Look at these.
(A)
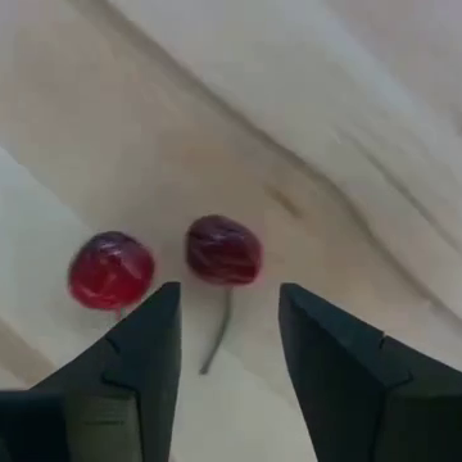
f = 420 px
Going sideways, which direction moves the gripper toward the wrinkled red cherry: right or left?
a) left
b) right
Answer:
a
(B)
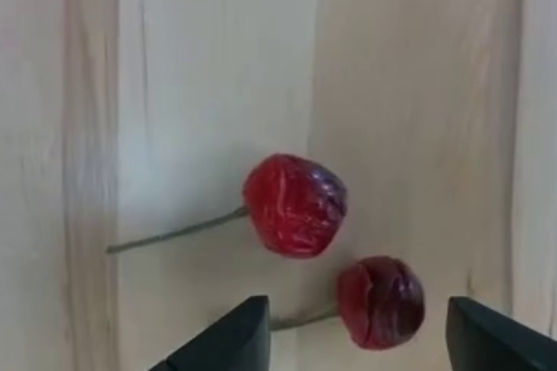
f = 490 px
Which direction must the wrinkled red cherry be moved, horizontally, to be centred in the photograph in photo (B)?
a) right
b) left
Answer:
b
